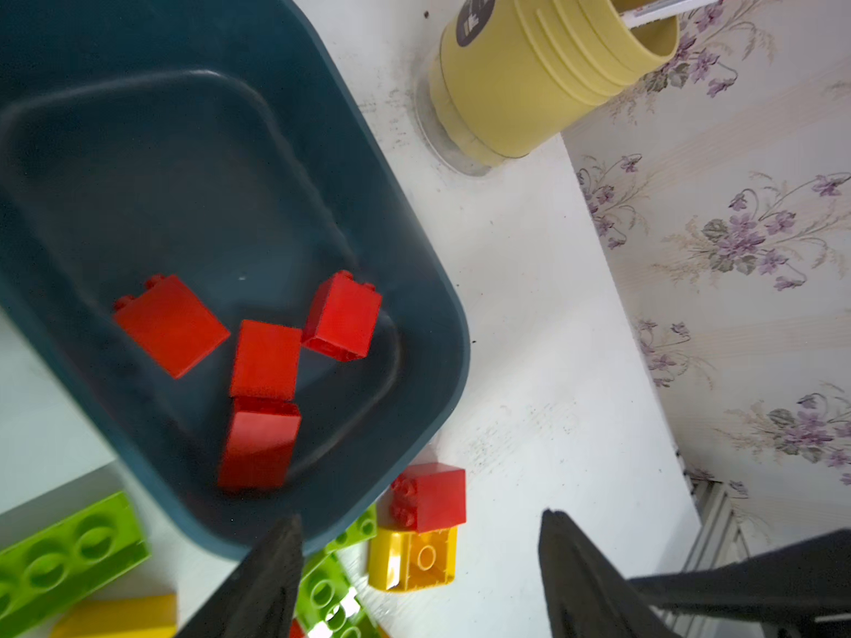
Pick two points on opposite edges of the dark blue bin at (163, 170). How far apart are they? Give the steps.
True size ≈ 16.7 cm
Edges: (27, 339), (349, 95)
Size in the image = sqrt((349 - 27)^2 + (339 - 95)^2) = 404 px
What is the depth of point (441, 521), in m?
0.232
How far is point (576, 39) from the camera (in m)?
0.205
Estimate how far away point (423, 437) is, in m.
0.194
